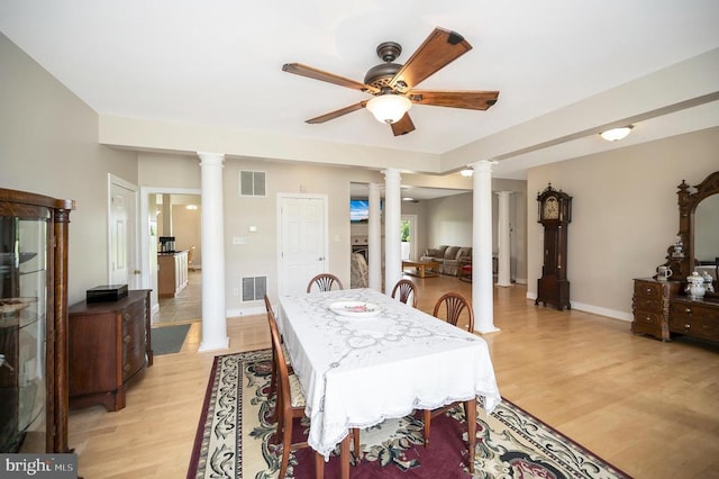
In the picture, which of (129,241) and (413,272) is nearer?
(129,241)

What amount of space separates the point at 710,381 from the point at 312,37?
4.26 metres

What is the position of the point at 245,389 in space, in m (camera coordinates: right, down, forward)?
(-0.97, 1.28, 2.63)

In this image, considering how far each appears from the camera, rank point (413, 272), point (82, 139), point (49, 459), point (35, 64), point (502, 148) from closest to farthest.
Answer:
point (49, 459), point (35, 64), point (82, 139), point (502, 148), point (413, 272)

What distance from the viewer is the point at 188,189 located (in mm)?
4707

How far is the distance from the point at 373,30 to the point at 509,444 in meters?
2.63

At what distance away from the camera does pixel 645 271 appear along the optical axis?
173 inches

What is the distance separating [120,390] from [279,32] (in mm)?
2783

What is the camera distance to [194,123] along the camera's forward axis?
334 cm

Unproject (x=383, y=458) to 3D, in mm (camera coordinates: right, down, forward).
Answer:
(141, 1277, 1809)

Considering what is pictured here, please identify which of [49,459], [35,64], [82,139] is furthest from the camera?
[82,139]

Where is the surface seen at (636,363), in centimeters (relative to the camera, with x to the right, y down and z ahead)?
(277, 124, 310)

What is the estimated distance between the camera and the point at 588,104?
108 inches

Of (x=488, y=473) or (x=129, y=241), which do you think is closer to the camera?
(x=488, y=473)

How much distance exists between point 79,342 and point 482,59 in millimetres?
3520

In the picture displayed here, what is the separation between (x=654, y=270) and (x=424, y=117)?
399 centimetres

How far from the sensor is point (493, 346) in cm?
357

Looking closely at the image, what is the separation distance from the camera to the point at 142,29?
5.90 ft

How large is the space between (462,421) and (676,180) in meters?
4.40

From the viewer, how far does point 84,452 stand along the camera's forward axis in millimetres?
1893

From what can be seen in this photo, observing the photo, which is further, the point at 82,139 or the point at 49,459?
the point at 82,139

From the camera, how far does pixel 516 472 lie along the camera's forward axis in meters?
1.71

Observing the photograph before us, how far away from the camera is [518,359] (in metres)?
3.22
